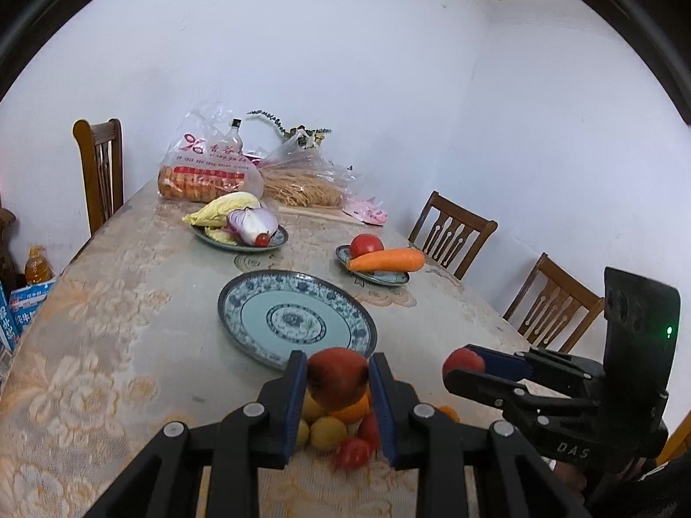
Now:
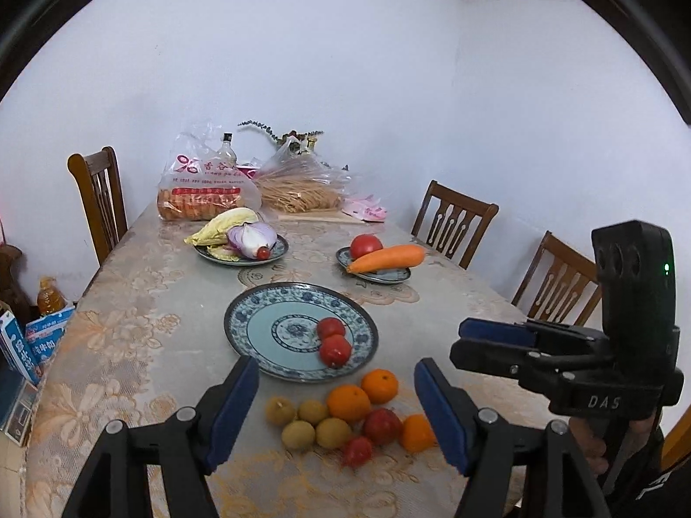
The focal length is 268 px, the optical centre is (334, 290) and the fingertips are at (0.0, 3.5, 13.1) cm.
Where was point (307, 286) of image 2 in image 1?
[305, 277]
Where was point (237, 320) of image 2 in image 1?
[230, 305]
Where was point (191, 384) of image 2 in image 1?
[176, 367]
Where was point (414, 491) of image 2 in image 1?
[409, 500]
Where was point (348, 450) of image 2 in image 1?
[343, 452]
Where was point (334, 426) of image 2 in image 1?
[330, 425]
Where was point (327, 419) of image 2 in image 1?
[322, 417]
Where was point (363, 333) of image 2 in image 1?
[360, 328]
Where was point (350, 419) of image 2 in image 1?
[347, 419]
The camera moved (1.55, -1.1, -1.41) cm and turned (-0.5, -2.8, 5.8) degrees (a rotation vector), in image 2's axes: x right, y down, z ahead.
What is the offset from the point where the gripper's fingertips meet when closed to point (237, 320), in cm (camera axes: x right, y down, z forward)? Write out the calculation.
Match in image 1: (230, 305)
Lens distortion: small
With the camera's turn undone = (230, 305) rotated by (0.5, 2.8, -5.8) degrees = (247, 312)
Disparity in x = 247 − 237 = 10 px
Pixels from centre = 247 − 334 = -87 px
Depth = (focal length × move right − pixels from centre × move ahead) ÷ disparity = (268 × 1.55 − (-87) × (-1.41)) ÷ 10 = (415.4 − 122.67) ÷ 10 = 292.73 ÷ 10 = 29.3 cm
Right of the camera ≈ -11.1 cm
Down from the camera ≈ 3.5 cm
From the fingertips = (right, down, depth) − fingertips = (-11.1, 3.5, 29.3) − (0.0, 3.5, 13.1) = (-11.1, 0.0, 16.2) cm
Would the fingertips close on that exact spot? no
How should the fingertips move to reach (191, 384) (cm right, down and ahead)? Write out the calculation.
Match in image 1: (176, 367)
Lens distortion: large, but it has little effect on this depth
With the camera's turn undone = (176, 367) rotated by (0.5, 2.8, -5.8) degrees = (202, 377)
Disparity in x = 202 − 191 = 11 px
Pixels from centre = 202 − 334 = -132 px
Depth = (focal length × move right − pixels from centre × move ahead) ÷ disparity = (268 × 1.55 − (-132) × (-1.41)) ÷ 11 = (415.4 − 186.12) ÷ 11 = 229.28 ÷ 11 = 20.8 cm
Right of the camera ≈ -13.0 cm
Down from the camera ≈ 8.5 cm
From the fingertips = (right, down, depth) − fingertips = (-13.0, 8.5, 20.8) − (0.0, 3.5, 13.1) = (-13.0, 5.0, 7.7) cm
Would the fingertips close on that exact spot? no
